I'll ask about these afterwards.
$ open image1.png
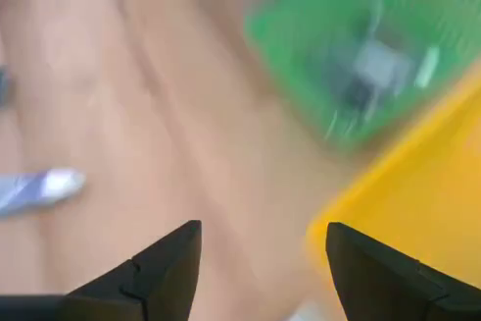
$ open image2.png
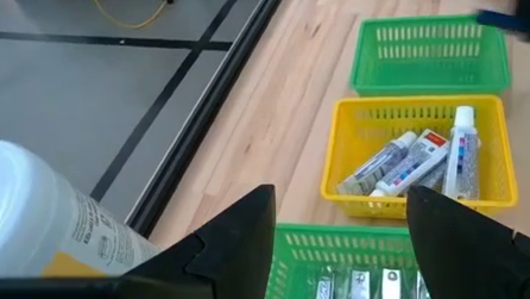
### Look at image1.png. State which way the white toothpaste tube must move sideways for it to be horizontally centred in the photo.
right

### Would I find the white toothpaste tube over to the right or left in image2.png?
right

